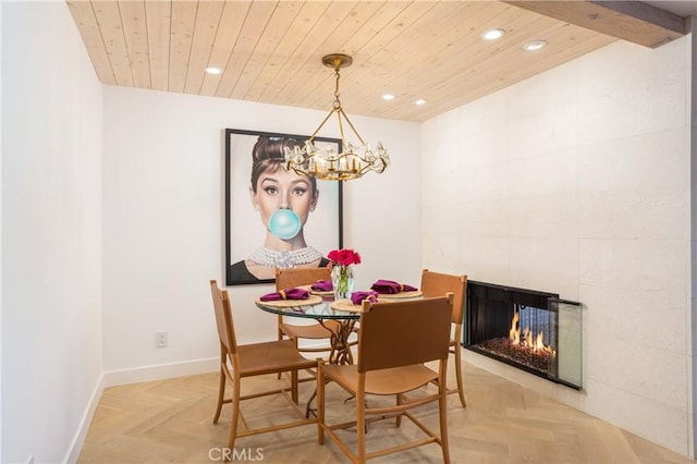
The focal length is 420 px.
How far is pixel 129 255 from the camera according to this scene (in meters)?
3.43

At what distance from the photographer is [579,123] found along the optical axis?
114 inches

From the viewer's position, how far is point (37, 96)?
1679 mm

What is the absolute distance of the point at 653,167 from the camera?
245cm

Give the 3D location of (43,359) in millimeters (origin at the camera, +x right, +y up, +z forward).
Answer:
(-1248, -523, 1717)

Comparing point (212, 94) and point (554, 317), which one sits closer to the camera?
point (554, 317)

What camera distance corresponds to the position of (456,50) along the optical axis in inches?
108

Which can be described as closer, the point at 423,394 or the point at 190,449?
the point at 190,449

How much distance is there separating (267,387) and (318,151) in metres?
1.90

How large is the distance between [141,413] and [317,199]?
2254mm

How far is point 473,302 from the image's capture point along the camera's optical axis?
12.7 feet

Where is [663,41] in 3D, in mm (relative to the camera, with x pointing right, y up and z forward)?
(1784, 1075, 2377)

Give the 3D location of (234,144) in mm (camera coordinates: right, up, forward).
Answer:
(-1017, 783, 3754)

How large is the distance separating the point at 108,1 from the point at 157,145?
152 centimetres

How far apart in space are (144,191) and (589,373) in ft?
11.8

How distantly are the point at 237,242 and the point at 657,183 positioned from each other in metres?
3.10

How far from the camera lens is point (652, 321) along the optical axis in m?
2.44

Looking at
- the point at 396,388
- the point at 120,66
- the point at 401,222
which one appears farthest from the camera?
the point at 401,222

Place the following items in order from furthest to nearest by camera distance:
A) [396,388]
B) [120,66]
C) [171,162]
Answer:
[171,162]
[120,66]
[396,388]

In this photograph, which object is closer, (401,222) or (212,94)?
(212,94)

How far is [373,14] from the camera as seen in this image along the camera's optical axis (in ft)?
7.48

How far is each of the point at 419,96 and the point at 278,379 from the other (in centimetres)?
273

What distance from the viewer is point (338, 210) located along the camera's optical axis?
4156mm
